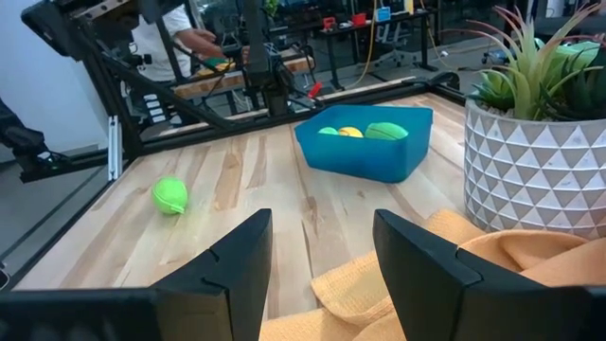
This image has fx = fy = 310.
In this image, is the lime toy at (169, 193) narrower than 10cm? True or false?
true

In this image, is the blue container at (382, 160) narrower than 10cm? True or false?
false

what is distance of the lime toy at (169, 193) to the camera
Tell me briefly.
45.5cm.

What's the range from the camera to the yellow cloth at (561, 260)? Tell me briefly.
Its depth is about 22.7cm.

So how far away from us is the blue container at (382, 160) in this picture? Tell me briefly.
Depth: 40.7cm.

